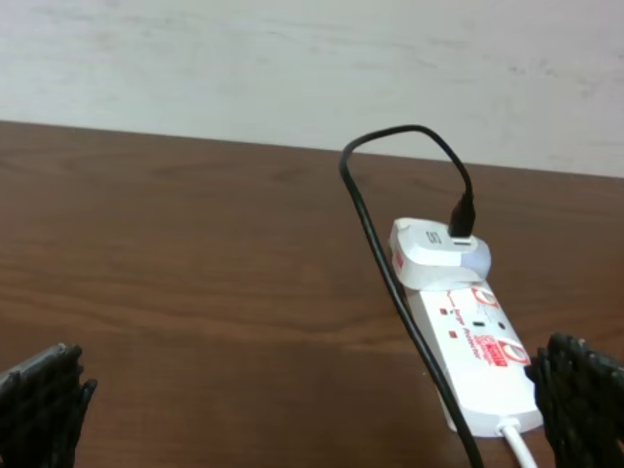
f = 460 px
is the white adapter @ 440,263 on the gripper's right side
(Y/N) Y
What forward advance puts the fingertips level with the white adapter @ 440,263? Approx. 226 mm.
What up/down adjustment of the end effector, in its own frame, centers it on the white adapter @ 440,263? 102 mm down.
